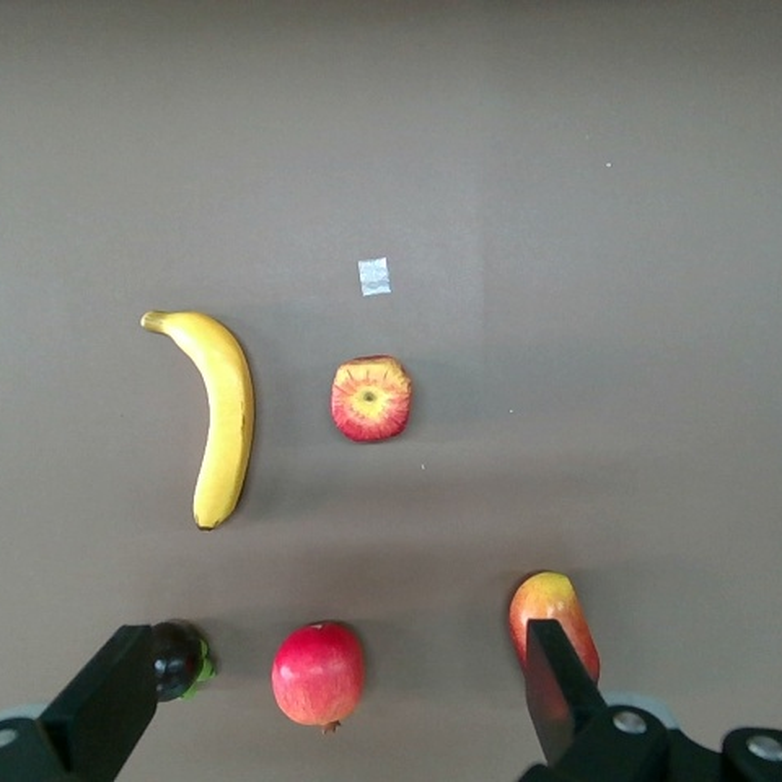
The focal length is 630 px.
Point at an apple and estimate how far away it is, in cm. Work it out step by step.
Position in the image: (370, 383)
Edges: (371, 355), (371, 440)
Span in pixels = 440 - 355 = 85 px
Physical span ~ 6.5 cm
Depth = focal length * physical span / span in pixels = 630 * 6.5 / 85 = 48.2 cm
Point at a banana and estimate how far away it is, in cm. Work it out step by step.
Position in the image: (210, 346)
Edges: (185, 312), (237, 500)
Span in pixels = sqrt((237 - 185)**2 + (500 - 312)**2) = 195 px
Physical span ~ 16.5 cm
Depth = focal length * physical span / span in pixels = 630 * 16.5 / 195 = 53.3 cm
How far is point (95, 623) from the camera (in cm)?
57.0
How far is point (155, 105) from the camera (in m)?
0.533
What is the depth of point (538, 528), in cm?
54.7
